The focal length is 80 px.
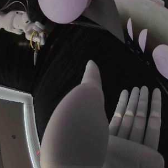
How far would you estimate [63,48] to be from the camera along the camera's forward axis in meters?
1.18

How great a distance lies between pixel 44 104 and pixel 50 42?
2.987 ft

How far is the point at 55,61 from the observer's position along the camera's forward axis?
4.152ft

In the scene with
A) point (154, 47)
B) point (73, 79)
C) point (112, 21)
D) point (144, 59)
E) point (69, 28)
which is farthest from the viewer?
point (69, 28)

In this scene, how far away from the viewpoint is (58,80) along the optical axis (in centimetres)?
107.1

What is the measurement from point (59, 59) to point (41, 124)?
95.6 cm

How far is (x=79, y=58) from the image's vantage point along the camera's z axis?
90.5cm

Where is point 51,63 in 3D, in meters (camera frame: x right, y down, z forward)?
(-0.609, -0.315, 1.340)

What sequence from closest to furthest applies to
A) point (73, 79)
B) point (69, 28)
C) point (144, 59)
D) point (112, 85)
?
1. point (144, 59)
2. point (112, 85)
3. point (73, 79)
4. point (69, 28)

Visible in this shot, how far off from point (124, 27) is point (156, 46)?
111 mm

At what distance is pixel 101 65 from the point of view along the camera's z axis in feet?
2.29

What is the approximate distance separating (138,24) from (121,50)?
21.23 inches

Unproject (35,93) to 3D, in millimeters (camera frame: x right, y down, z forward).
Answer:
(-1173, 139, 1620)

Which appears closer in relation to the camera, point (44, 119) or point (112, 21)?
point (112, 21)

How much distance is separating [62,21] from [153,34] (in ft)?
0.84

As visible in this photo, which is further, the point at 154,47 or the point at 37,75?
the point at 37,75

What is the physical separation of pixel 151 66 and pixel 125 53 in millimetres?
472

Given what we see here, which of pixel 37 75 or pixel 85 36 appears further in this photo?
pixel 37 75

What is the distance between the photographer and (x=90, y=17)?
0.42 metres

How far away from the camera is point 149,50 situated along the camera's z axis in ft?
0.46

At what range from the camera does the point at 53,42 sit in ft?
4.52

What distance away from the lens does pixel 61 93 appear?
38.23 inches

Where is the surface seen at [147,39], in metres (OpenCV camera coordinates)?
(0.143, -0.093, 0.127)
